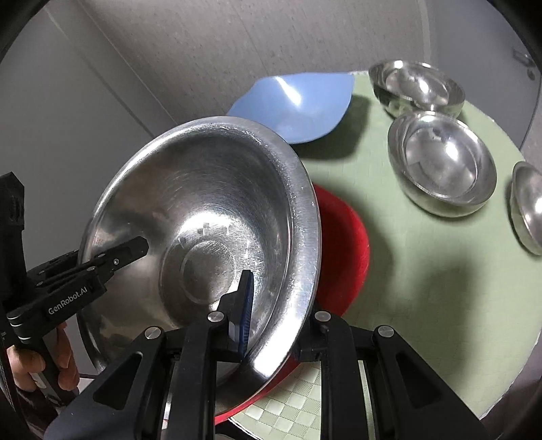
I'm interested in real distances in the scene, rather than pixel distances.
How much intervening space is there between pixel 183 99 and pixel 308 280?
144.2 cm

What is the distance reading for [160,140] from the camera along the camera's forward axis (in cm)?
15.8

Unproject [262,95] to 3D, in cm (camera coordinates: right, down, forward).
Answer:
(-0.4, -22.1, 30.6)

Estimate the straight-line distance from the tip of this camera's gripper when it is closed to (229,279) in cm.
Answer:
5.5

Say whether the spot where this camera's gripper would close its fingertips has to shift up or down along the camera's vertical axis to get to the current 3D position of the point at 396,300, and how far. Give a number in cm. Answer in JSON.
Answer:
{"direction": "down", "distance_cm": 2.8}

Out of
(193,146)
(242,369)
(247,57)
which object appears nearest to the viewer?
(242,369)

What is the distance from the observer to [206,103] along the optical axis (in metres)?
1.170

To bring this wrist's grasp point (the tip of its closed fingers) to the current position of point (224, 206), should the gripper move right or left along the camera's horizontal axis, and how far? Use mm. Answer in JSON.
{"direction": "left", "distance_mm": 38}

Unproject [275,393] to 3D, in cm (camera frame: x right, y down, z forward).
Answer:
(1.0, 15.0, 14.2)

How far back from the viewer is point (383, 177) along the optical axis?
199 millimetres

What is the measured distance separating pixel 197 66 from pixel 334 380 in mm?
1385

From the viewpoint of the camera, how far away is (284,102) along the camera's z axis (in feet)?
1.002

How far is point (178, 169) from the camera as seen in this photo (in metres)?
0.174

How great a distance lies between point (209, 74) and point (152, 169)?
120.3 centimetres

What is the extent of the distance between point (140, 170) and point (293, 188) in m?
0.151

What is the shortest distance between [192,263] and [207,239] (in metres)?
0.028

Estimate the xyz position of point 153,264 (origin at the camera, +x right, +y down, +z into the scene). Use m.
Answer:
(-0.115, 0.040, 0.191)

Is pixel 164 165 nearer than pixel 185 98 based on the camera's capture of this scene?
Yes

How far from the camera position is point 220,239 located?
189mm

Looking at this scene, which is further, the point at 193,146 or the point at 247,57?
the point at 247,57

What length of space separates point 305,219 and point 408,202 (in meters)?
0.156

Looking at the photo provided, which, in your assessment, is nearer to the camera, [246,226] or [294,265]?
[294,265]

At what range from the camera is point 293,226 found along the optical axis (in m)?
0.093

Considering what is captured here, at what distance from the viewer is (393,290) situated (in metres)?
0.151

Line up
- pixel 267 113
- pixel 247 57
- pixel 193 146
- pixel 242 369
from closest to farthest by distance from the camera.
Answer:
pixel 242 369 → pixel 193 146 → pixel 267 113 → pixel 247 57

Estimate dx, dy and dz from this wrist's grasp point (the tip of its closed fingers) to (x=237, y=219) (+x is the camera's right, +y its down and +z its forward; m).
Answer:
(-0.025, -0.042, 0.052)

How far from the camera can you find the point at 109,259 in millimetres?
146
